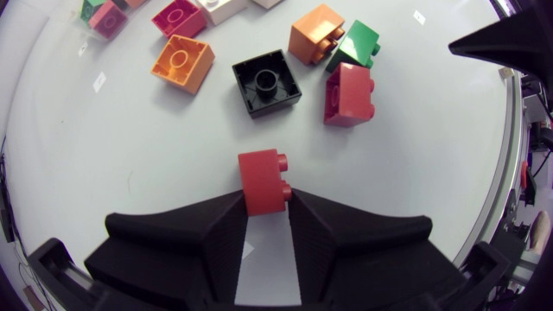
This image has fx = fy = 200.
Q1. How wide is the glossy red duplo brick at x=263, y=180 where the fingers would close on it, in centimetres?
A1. 1.9 centimeters.

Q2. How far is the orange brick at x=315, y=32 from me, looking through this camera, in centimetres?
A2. 10.0 centimeters.

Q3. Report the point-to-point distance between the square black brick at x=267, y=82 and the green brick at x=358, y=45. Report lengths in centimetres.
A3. 6.1 centimeters.

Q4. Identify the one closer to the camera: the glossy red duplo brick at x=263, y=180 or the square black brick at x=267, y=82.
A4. The glossy red duplo brick.

